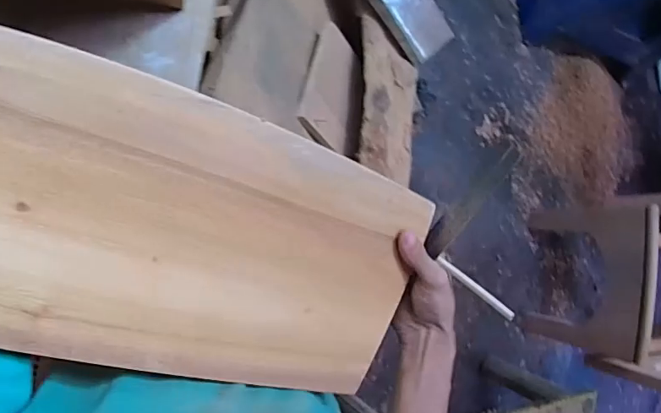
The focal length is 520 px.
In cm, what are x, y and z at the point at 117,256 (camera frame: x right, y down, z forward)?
(-13.5, 3.1, 31.0)

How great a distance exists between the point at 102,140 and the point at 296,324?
0.22 meters

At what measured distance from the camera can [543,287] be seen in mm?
1611

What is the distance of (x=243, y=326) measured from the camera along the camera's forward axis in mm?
384

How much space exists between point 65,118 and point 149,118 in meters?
0.05

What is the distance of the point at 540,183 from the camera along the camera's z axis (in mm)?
1662

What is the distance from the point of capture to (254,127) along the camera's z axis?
0.35 m

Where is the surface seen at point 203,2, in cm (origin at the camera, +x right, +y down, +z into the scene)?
(-12.2, -22.6, 53.1)

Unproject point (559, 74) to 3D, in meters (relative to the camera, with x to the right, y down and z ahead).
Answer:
(0.840, -0.458, 1.667)

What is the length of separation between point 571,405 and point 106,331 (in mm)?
1115

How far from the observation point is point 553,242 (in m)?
1.65

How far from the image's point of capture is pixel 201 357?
0.37 m

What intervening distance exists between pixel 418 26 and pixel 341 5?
228 millimetres

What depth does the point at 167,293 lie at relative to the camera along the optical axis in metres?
0.34

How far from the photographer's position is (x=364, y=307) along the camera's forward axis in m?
0.46

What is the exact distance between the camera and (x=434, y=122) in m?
1.57
